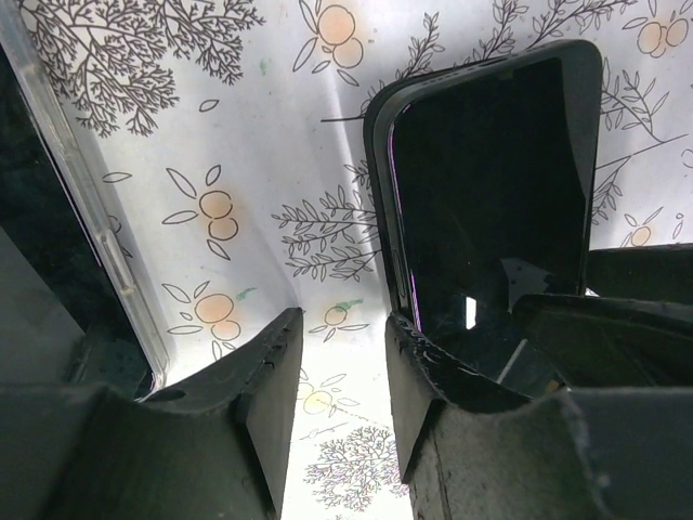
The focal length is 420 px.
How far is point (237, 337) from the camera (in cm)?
15.0
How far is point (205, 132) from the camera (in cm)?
11.8
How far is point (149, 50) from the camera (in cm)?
10.7
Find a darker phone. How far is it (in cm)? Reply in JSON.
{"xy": [482, 148], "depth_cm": 12.0}
